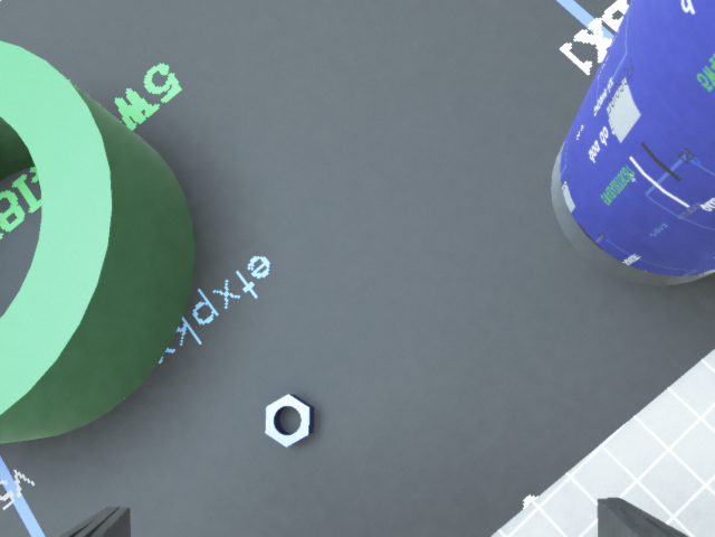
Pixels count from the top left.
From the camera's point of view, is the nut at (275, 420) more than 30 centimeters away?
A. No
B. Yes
A.
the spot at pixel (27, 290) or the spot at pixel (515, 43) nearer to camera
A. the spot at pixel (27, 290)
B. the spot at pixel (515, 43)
A.
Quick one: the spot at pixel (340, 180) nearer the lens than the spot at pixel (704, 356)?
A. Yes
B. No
B.
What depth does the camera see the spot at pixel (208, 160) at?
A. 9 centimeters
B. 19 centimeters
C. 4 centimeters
B.
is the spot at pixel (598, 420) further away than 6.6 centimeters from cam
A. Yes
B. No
A.
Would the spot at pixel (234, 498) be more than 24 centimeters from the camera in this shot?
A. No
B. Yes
A.
